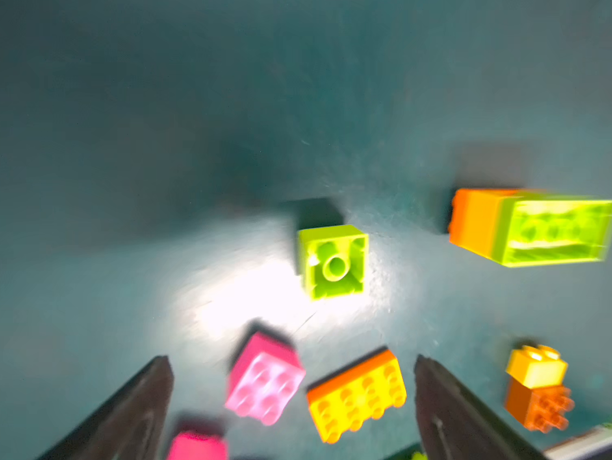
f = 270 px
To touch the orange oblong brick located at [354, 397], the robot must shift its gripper 1.5 in to the right, 3.4 in down and 1.9 in forward.
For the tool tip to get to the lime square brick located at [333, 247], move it 0.8 in to the right, 0.5 in up and 2.3 in forward.
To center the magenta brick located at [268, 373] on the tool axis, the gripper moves 0.6 in to the left and 2.0 in down.
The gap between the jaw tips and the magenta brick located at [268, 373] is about 2.6 in.
